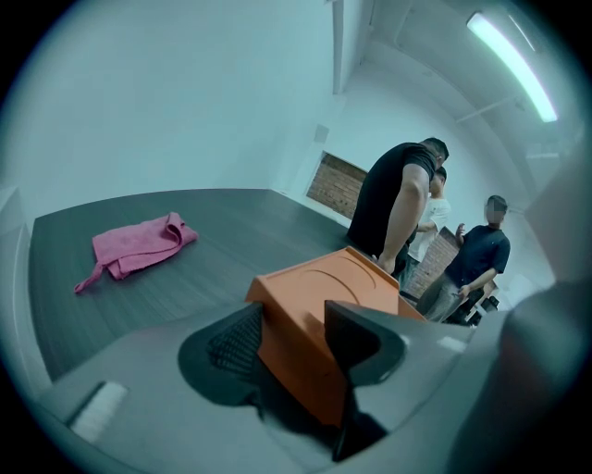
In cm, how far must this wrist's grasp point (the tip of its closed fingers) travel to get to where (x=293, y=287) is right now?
1.8

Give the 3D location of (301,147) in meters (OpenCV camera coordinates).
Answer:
(0.087, -0.844, 1.215)

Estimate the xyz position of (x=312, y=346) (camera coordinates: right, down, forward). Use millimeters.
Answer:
(15, 81, 85)

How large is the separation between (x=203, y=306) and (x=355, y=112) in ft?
6.974

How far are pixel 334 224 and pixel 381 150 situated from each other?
132.2 cm

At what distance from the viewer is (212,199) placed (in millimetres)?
408

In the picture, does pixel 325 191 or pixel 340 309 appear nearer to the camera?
pixel 340 309

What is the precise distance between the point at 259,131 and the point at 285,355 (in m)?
0.800

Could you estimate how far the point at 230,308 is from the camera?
7.2cm

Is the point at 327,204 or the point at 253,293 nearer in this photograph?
the point at 253,293

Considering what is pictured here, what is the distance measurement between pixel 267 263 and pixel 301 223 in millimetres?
356

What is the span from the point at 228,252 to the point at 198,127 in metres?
0.398

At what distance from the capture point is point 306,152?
56.91 inches

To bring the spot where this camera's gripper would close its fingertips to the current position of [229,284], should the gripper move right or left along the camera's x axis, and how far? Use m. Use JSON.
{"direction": "left", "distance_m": 0.094}

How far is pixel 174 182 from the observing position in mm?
335

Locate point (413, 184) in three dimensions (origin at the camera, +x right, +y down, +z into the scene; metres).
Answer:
(0.393, -0.164, 0.353)

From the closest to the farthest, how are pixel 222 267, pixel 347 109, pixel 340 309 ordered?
pixel 340 309
pixel 222 267
pixel 347 109

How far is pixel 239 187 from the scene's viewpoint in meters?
0.676

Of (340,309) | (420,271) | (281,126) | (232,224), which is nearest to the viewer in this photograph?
(340,309)

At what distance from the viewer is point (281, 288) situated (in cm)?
11.8

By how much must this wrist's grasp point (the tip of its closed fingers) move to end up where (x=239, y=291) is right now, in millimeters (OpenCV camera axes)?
(-80, 23, 67)

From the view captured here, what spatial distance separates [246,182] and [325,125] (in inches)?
53.61

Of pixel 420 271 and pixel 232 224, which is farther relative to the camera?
pixel 420 271

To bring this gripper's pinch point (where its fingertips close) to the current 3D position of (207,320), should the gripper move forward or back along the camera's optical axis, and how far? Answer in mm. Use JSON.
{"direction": "back", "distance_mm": 56}

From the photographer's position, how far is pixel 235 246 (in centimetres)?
25.9

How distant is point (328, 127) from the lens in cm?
130.4

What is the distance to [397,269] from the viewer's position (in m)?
0.571
